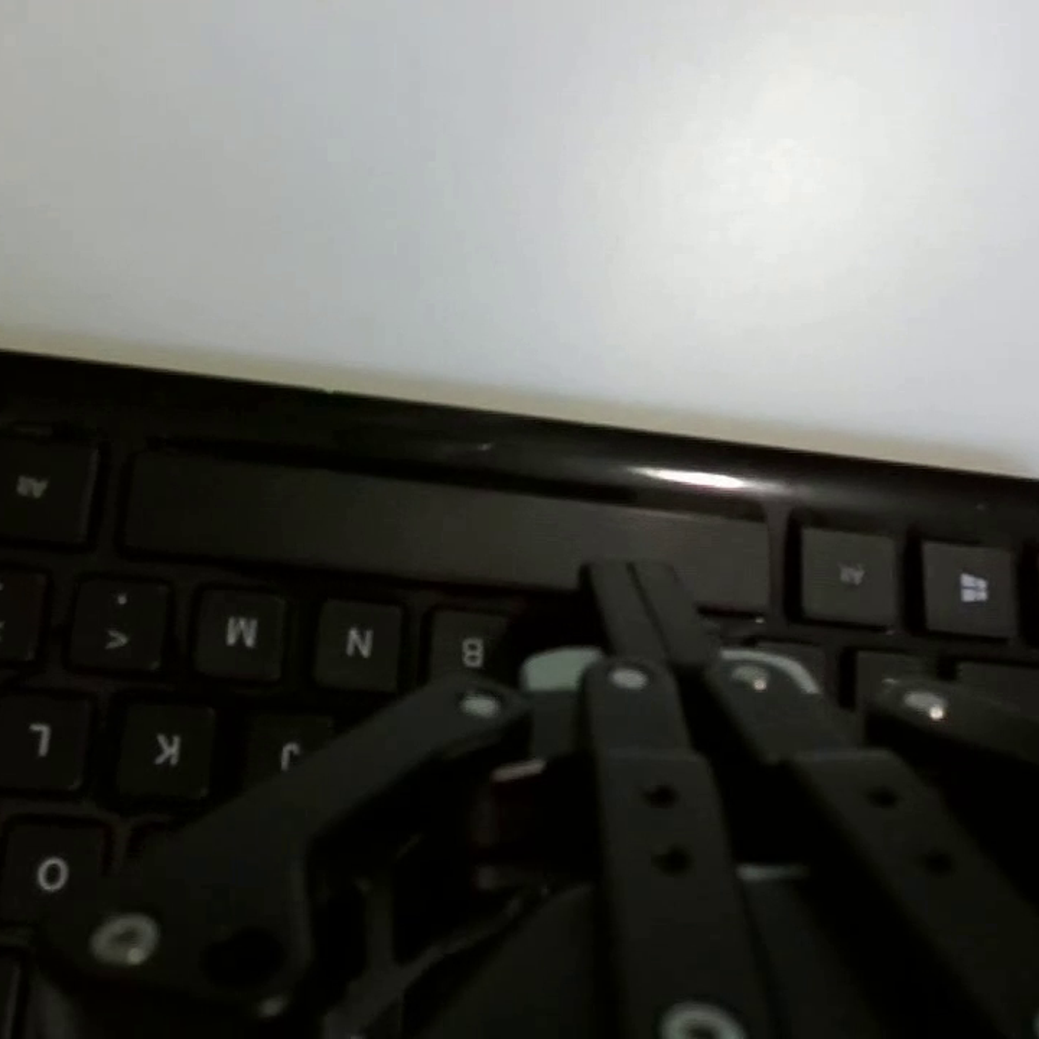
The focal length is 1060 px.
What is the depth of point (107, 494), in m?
0.172
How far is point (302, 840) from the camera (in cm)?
9.8
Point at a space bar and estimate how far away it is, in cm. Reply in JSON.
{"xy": [218, 510], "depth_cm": 17.2}
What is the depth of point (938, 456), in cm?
21.3
